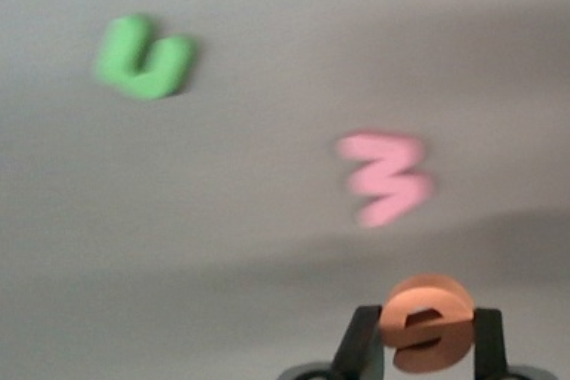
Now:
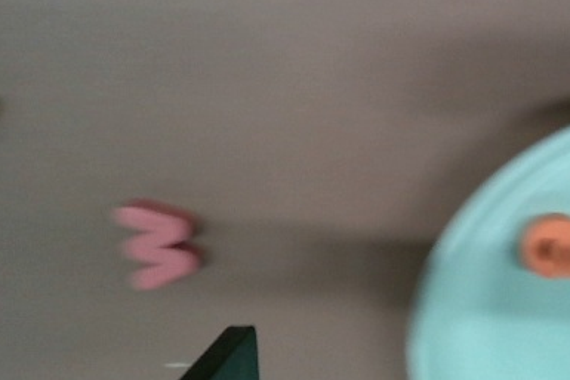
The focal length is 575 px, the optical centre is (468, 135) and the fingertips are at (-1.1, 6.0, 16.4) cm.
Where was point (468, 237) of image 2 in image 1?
out of view
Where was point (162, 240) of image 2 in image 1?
[393, 167]
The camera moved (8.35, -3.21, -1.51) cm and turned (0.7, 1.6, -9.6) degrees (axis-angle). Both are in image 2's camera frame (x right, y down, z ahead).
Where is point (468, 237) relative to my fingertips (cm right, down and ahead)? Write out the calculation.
Match in image 1: out of view, so can't triangulate
Depth by eye ≈ 20.9 cm
Right of the camera = (x − centre x) × depth ÷ focal length = (468 − 468) × 20.9 ÷ 575 = 0.0 cm
Down from the camera = (y − centre y) × depth ÷ focal length = (237 − 135) × 20.9 ÷ 575 = 3.7 cm
Offset = (right, down, depth) − fingertips = (0.0, 3.7, 20.9) − (-1.1, 6.0, 16.4) = (1.1, -2.3, 4.5) cm
Would closing now pinch that exact spot? no
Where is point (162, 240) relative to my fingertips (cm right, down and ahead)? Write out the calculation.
Match in image 1: (393, 167)
Lens distortion: small
Corrected for the turn = (393, 167) rotated by (-0.7, -1.6, 9.6) degrees = (372, 160)
Shift in x = 372 − 162 = 210 px
Pixels from centre = 372 − 468 = -96 px
Depth = (focal length × move right − pixels from centre × move ahead) ÷ shift = (575 × 8.35 − (-96) × (-1.51)) ÷ 210 = (4801.25 − 144.96) ÷ 210 = 4656.29 ÷ 210 = 22.2 cm
Right of the camera = (x − centre x) × depth ÷ focal length = (162 − 468) × 22.2 ÷ 575 = -11.8 cm
Down from the camera = (y − centre y) × depth ÷ focal length = (240 − 135) × 22.2 ÷ 575 = 4.1 cm
Offset = (right, down, depth) − fingertips = (-11.8, 4.1, 22.2) − (-1.1, 6.0, 16.4) = (-10.7, -1.9, 5.8) cm
Would closing now pinch that exact spot? no
